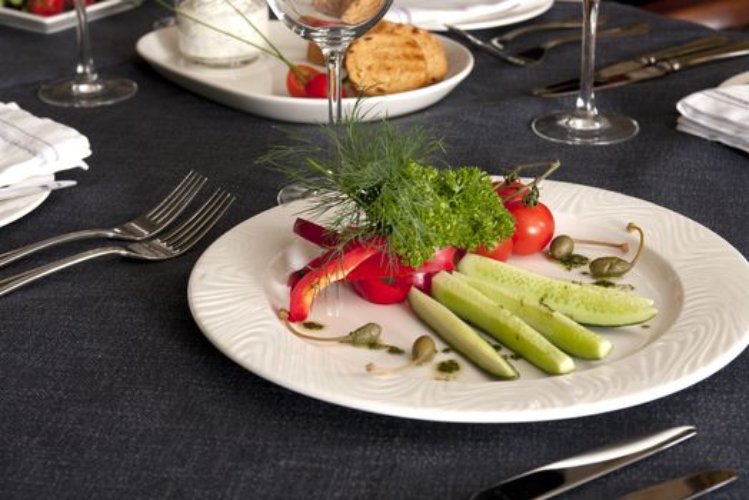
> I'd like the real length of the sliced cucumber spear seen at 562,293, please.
around 10.1 cm
